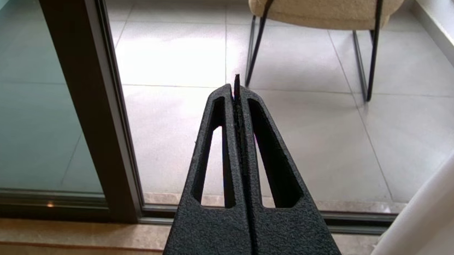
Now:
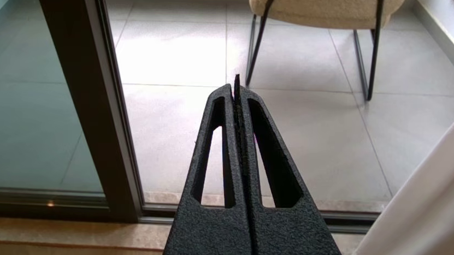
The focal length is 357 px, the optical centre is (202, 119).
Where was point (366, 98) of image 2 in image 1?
[365, 99]
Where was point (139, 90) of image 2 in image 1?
[139, 91]
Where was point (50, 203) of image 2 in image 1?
[50, 204]
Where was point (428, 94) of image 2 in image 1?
[427, 94]
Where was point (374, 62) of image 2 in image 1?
[373, 63]
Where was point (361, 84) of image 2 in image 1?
[360, 85]
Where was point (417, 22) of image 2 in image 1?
[416, 23]
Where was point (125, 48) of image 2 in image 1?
[125, 49]
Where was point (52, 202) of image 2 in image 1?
[51, 203]
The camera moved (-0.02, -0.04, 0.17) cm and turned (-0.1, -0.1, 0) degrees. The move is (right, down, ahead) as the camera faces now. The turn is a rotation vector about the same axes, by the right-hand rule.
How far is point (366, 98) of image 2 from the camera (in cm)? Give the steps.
In image 1: (365, 99)
Lens distortion: small
With the camera's turn undone = (365, 99) rotated by (0.1, 0.1, 0) degrees = (366, 98)
Disparity in x = 366 - 366 = 0 px, too small to triangulate
Depth by eye ~ 163.8 cm
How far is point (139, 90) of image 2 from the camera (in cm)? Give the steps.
In image 1: (139, 91)
Lens distortion: small
With the camera's turn undone = (139, 91) rotated by (0.1, 0.1, 0) degrees = (140, 90)
Disparity in x = 140 - 139 = 1 px, too small to triangulate
Depth by eye ~ 172.1 cm
